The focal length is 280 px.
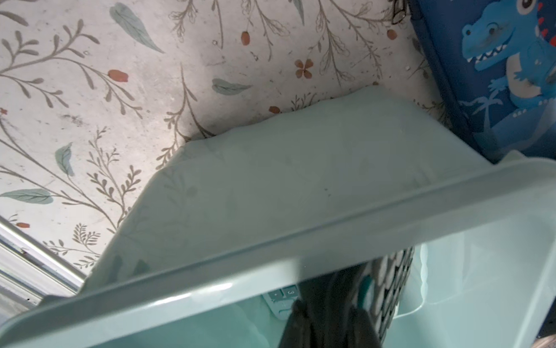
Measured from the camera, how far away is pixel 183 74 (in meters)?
0.199

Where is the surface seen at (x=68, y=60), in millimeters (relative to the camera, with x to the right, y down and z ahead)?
(-125, -65, 195)

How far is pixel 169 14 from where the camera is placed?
0.179 meters

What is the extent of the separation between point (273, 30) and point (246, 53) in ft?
0.076

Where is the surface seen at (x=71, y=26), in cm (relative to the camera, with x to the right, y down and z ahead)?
(-11.7, -8.0, 18.4)

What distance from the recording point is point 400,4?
171mm

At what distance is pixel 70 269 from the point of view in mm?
301

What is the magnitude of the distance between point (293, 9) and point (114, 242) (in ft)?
0.502

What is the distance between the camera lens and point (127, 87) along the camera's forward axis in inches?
8.04

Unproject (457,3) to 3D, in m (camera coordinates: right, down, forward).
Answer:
(0.100, -0.089, 0.141)

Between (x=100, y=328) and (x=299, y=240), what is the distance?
0.211 ft

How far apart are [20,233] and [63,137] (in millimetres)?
104

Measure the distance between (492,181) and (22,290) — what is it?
0.391 meters

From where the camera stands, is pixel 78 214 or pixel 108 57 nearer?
pixel 108 57

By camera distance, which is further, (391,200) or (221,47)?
(221,47)

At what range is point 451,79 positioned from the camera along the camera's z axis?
0.170 m

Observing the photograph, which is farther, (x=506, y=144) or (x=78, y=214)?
(x=78, y=214)

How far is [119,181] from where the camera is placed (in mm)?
247

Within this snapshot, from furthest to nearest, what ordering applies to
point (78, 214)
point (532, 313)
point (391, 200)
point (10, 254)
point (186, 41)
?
point (10, 254), point (78, 214), point (186, 41), point (532, 313), point (391, 200)

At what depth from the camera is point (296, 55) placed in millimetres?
192

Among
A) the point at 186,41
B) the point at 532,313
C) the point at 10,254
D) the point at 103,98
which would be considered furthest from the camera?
the point at 10,254

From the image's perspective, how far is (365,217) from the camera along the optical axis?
0.082 metres

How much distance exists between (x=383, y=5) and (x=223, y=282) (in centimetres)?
17.8
